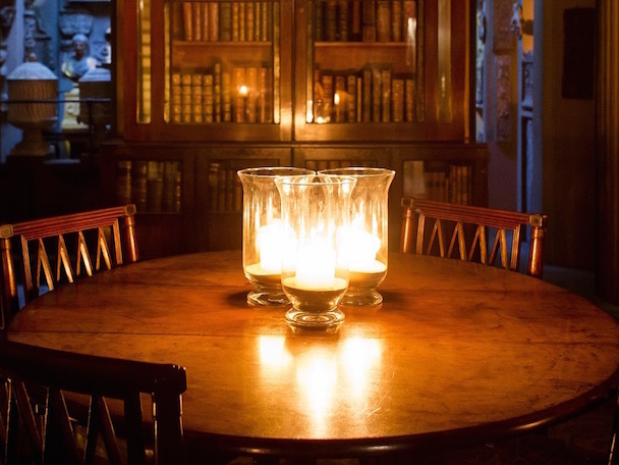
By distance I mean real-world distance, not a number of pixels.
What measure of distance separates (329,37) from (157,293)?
2.62 metres

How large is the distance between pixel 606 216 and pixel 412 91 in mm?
1268

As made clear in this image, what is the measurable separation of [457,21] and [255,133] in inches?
41.3

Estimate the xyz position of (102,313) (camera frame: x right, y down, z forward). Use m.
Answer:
(-0.38, 0.15, 1.66)

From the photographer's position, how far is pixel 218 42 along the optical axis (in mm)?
4275

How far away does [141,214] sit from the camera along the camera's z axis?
4.18 m

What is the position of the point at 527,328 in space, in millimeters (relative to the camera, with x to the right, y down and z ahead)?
(372, 164, 1557)

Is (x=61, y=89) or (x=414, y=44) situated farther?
(x=61, y=89)

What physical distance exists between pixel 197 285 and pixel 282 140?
2321mm

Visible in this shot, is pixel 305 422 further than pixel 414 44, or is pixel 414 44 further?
pixel 414 44

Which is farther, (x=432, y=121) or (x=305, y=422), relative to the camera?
(x=432, y=121)

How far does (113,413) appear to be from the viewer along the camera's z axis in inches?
44.2

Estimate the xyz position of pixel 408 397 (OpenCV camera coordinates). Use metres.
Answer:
(0.13, 0.21, 1.19)

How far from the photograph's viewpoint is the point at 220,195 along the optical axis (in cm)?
418

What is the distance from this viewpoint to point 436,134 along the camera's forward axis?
4195mm

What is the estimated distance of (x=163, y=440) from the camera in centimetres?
84

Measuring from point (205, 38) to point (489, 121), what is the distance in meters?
3.89

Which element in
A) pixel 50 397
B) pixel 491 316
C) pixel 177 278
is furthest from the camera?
pixel 177 278

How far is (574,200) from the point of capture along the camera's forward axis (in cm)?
578

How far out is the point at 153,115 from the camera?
418cm

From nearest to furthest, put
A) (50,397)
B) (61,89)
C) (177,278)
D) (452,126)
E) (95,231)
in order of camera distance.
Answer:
(50,397) → (177,278) → (452,126) → (95,231) → (61,89)

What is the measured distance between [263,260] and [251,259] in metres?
0.02

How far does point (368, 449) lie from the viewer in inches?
40.8
